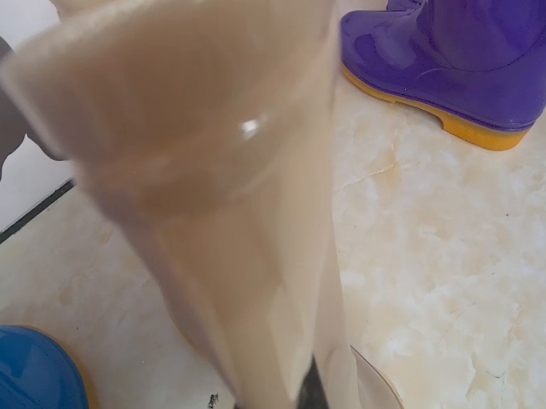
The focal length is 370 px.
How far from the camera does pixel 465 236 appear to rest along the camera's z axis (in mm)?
328

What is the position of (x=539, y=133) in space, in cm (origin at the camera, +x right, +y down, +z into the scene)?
(26.2, -6.6, 36.1)

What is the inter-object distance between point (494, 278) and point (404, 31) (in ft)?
0.764

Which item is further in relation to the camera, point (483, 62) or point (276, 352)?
point (483, 62)

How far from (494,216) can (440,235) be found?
0.050 metres

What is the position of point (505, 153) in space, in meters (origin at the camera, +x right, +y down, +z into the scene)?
(0.225, -0.047, 0.358)

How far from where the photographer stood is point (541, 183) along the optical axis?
33.8cm

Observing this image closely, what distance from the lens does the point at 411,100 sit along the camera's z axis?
38.7 cm

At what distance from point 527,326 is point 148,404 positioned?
295mm

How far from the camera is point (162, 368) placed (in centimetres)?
32.5

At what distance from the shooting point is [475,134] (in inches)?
14.19

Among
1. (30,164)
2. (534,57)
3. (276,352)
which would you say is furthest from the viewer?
(30,164)

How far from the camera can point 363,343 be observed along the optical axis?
30.4cm

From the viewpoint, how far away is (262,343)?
87 millimetres

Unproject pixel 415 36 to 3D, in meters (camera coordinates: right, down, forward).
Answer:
(0.141, -0.157, 0.354)

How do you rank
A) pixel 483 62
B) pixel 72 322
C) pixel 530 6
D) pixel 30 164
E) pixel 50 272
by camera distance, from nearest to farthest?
pixel 530 6 → pixel 483 62 → pixel 72 322 → pixel 50 272 → pixel 30 164

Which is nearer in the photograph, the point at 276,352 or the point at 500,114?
the point at 276,352

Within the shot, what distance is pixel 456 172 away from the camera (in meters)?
0.359

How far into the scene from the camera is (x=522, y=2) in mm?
259

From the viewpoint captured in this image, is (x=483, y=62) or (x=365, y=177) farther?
(x=365, y=177)

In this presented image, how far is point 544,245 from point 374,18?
0.274 m

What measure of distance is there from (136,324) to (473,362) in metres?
0.275

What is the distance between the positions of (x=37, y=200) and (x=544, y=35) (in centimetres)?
55.4
